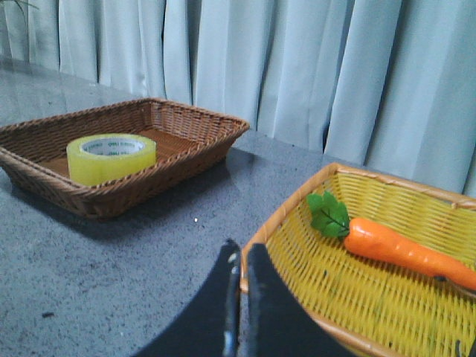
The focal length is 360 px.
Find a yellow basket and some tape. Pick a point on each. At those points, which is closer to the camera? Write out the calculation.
Yellow basket: at (384, 309), depth ~ 33.9 cm
Tape: at (101, 158), depth ~ 43.6 cm
Compare the depths: 33.9 < 43.6
Answer: yellow basket
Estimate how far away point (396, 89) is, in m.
0.620
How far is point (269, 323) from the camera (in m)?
0.071
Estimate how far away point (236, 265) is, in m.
0.096
